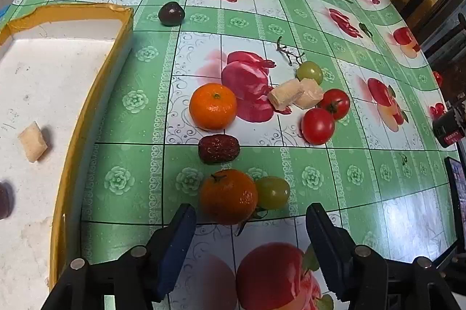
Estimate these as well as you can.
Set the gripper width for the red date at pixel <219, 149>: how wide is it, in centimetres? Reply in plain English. The physical width of the red date at pixel <219, 149> comes out to 2.1 centimetres.
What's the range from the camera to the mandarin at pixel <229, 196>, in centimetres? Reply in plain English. From the viewpoint of this photo, the mandarin at pixel <229, 196> is 12.5 centimetres away.
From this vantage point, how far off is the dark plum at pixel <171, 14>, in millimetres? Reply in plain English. The estimated depth of the dark plum at pixel <171, 14> from the camera is 196 millimetres.
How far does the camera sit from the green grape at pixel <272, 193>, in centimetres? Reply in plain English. From the viewpoint of this photo, the green grape at pixel <272, 193> is 14.6 centimetres away.
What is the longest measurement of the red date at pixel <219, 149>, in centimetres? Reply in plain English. Taking its longest dimension, the red date at pixel <219, 149> measures about 3.0 centimetres.
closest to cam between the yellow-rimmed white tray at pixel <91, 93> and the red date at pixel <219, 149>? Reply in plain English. Of the yellow-rimmed white tray at pixel <91, 93> and the red date at pixel <219, 149>, the lower depth value goes to the yellow-rimmed white tray.
